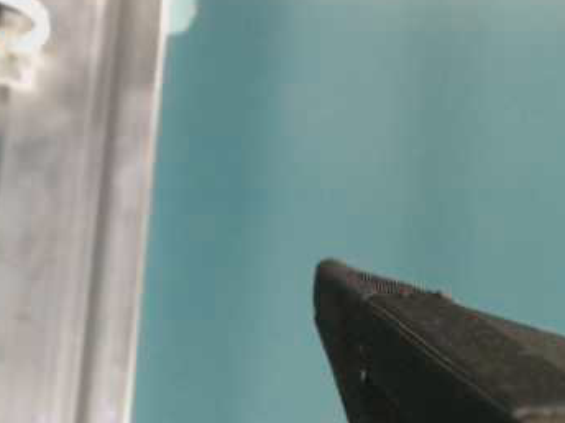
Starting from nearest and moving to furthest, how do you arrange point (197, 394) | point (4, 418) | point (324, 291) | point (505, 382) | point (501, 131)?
point (505, 382) < point (324, 291) < point (4, 418) < point (197, 394) < point (501, 131)

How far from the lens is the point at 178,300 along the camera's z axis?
0.981 feet

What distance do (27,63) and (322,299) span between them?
6.03 inches

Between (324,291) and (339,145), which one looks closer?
(324,291)

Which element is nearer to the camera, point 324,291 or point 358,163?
point 324,291

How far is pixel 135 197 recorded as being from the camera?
273mm

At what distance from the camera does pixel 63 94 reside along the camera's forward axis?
0.28m

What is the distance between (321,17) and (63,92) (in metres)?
0.09

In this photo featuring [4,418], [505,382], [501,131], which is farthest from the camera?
[501,131]

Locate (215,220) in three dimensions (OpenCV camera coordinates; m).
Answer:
(-0.019, 0.003, 0.307)

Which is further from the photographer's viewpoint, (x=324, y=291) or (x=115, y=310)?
(x=115, y=310)

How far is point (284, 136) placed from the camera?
12.47 inches

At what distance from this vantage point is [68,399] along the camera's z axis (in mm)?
259

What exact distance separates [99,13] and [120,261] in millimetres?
70

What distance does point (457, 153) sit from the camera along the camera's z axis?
327mm

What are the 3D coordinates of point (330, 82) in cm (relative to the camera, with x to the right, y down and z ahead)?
(1.5, -3.9, 32.4)

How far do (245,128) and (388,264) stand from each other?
0.06 m

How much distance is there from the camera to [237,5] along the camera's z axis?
323 millimetres

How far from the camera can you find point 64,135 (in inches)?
10.77

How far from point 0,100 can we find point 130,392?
0.09m

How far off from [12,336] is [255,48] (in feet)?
0.39

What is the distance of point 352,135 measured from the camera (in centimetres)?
32.1

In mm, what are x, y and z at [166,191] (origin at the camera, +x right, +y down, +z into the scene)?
(-34, -6, 306)
